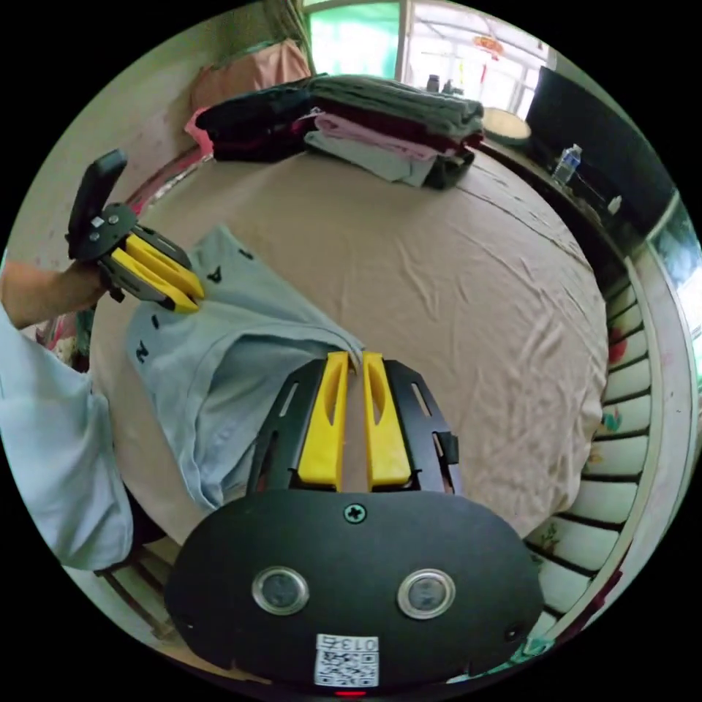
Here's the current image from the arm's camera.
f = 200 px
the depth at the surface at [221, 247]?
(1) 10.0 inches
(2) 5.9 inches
(1) 10.0 inches
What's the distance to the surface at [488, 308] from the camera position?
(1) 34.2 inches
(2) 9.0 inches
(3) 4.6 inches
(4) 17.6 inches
(2) 9.0 inches
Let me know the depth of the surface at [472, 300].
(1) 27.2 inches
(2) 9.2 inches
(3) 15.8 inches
(2) 9.2 inches
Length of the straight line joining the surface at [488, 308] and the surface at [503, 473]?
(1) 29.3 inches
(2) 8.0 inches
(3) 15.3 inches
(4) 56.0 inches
(2) 8.0 inches
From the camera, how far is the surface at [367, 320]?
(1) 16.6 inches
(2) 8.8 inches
(2) 8.8 inches
